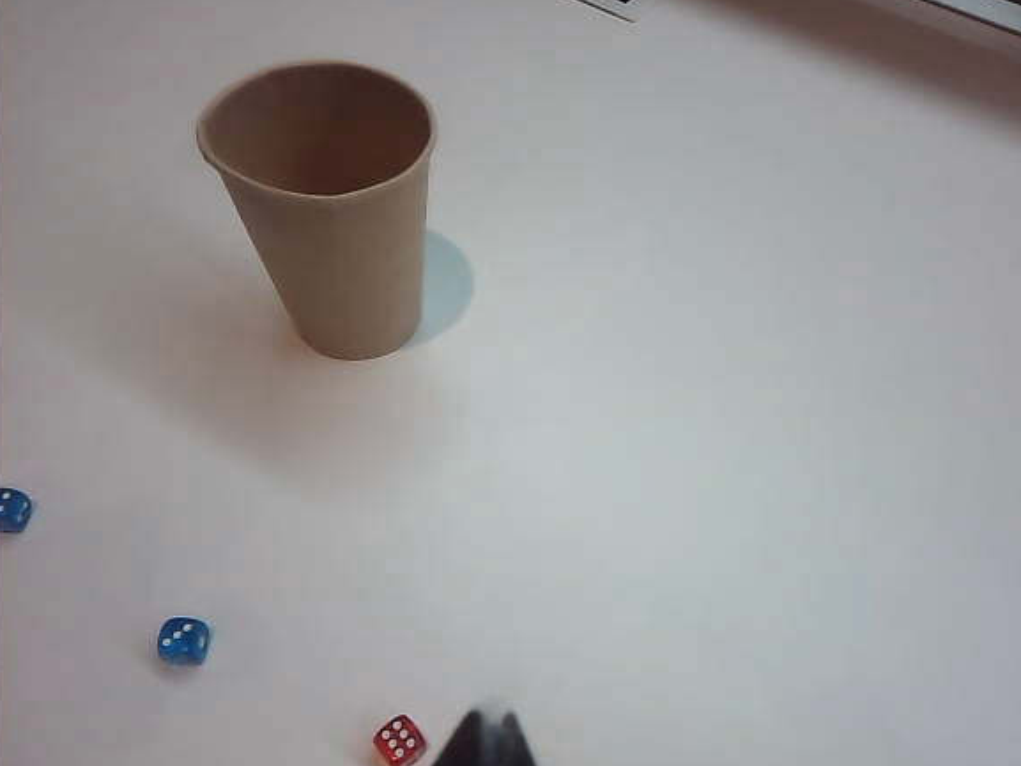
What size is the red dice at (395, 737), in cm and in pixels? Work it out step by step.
Actual size ≈ 1.5 cm
Opposite edges: (384, 722), (415, 763)
Size in pixels = √((415 - 384)² + (763 - 722)²) = 51 px
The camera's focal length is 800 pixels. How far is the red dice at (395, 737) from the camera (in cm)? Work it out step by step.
Distance from the camera = focal length × actual size / size in pixels = 800 × 1.5 / 51 = 23.5 cm
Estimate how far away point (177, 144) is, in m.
0.394
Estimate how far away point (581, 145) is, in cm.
41.8
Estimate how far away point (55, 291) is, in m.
0.336
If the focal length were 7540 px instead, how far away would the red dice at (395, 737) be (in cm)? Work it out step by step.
Distance from the camera = focal length × actual size / size in pixels = 7540 × 1.5 / 51 = 221.8 cm
